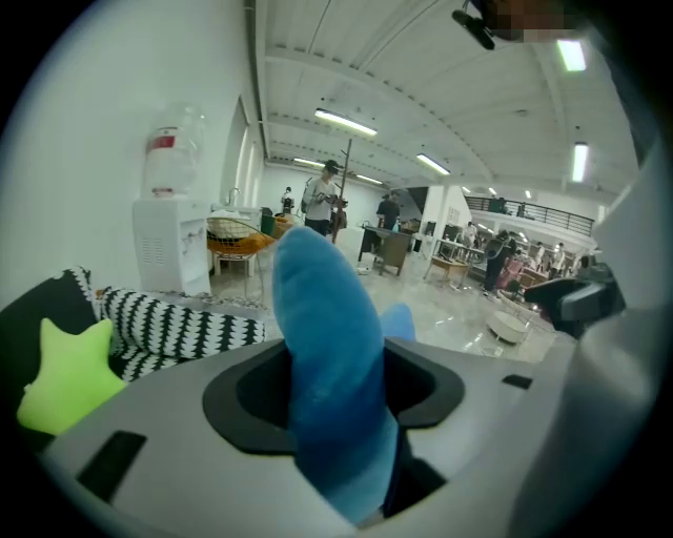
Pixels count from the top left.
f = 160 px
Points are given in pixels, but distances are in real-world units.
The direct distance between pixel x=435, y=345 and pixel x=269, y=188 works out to 6.11 metres.
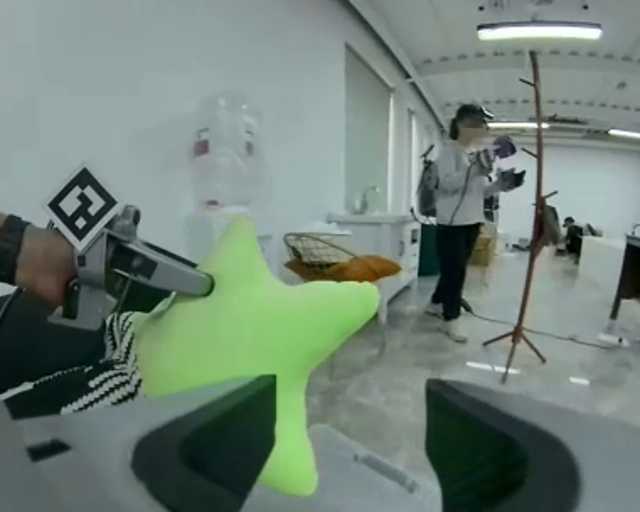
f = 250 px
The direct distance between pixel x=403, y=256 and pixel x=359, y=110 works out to 1.56 metres.
